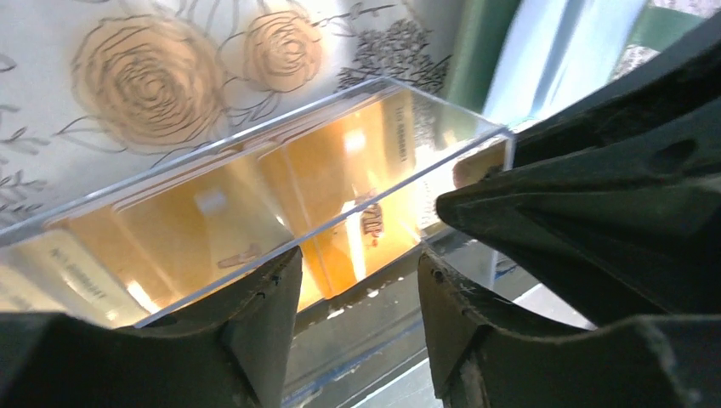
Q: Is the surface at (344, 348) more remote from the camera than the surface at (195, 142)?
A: Yep.
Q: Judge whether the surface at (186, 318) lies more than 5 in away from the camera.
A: Nope.
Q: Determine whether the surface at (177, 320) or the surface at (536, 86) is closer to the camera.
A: The surface at (177, 320).
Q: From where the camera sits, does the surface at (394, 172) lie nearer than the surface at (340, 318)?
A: Yep.
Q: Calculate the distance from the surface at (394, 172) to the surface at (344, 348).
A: 5.7 in.
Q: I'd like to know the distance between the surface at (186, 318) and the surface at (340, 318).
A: 6.2 in.
